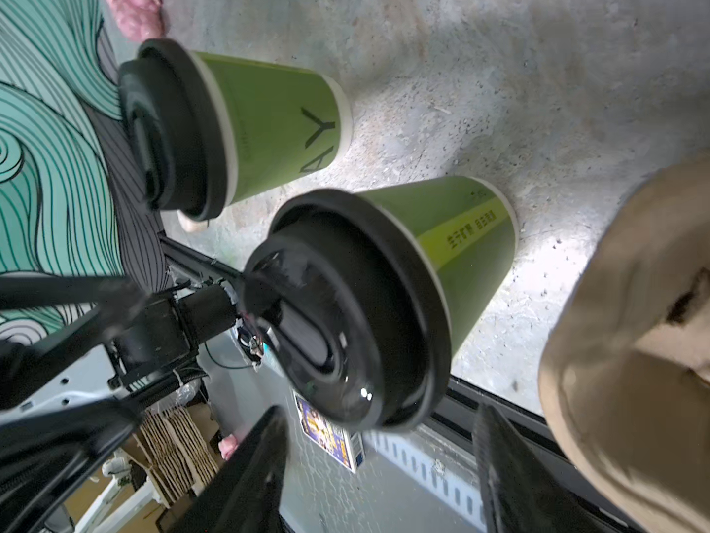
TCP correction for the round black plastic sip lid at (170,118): Left 3.6 in, up 2.5 in
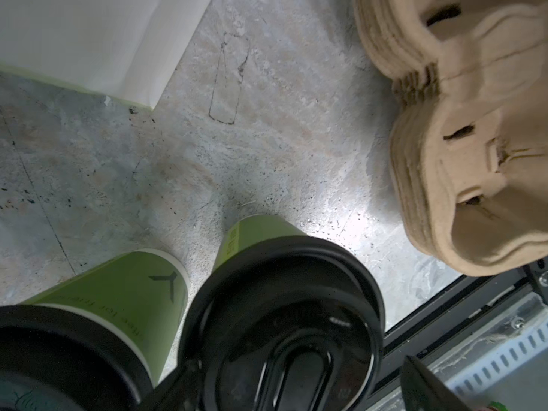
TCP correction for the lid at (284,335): Left 0.2 in, up 0.7 in
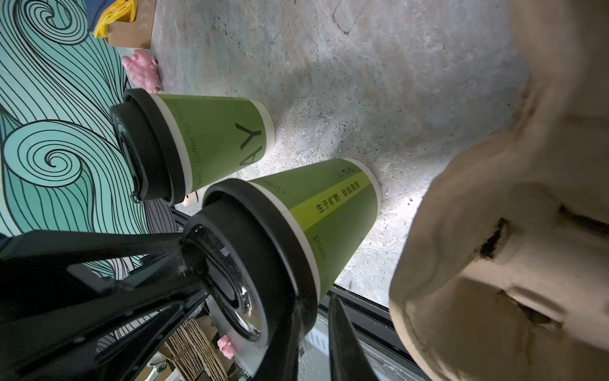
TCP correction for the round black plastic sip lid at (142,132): Left 4.5 in, up 2.1 in
